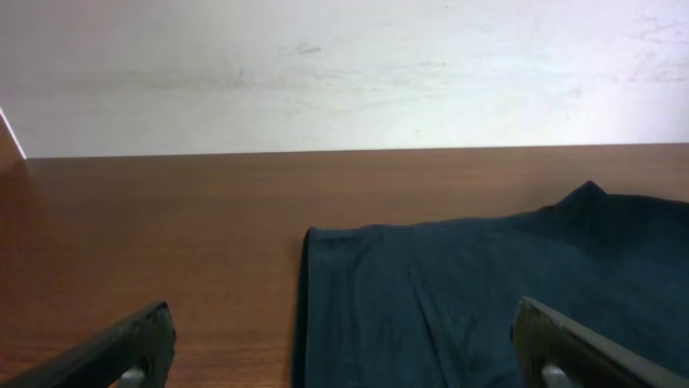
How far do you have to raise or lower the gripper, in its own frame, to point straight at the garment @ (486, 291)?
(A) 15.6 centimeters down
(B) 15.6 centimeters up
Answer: A
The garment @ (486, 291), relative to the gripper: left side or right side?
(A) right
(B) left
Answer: A
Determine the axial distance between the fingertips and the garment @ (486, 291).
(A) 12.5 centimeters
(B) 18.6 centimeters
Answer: B
